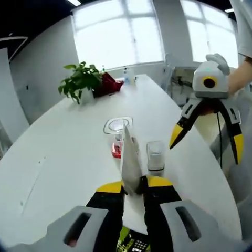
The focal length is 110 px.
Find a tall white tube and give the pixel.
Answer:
[129, 156]

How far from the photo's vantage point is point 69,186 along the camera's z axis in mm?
245

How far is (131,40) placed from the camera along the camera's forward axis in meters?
1.771

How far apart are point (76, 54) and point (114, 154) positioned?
8.391 feet

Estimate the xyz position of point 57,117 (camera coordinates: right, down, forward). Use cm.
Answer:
(-50.7, -6.0, 71.1)

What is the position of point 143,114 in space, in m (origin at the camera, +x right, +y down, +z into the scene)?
(0.082, -0.051, 0.501)

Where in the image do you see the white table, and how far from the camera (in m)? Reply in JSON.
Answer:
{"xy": [56, 157], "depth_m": 0.351}

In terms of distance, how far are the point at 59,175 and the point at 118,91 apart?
82.4 cm

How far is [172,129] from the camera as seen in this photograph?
0.376 m

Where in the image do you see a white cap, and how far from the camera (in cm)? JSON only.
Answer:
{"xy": [155, 156], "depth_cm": 15.2}

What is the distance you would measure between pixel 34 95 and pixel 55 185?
326.0cm

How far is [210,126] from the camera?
1347 millimetres

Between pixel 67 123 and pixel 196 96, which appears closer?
pixel 196 96

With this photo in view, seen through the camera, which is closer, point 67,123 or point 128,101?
point 67,123

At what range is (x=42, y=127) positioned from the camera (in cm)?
63.9

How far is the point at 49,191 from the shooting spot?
22.6 centimetres

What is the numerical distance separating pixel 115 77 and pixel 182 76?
1.369 meters

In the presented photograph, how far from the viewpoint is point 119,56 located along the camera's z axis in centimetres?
196.5

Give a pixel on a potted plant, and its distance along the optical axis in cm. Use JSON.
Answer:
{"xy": [82, 81], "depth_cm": 71.0}

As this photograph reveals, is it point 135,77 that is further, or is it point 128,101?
point 135,77

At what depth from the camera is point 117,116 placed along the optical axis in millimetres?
538
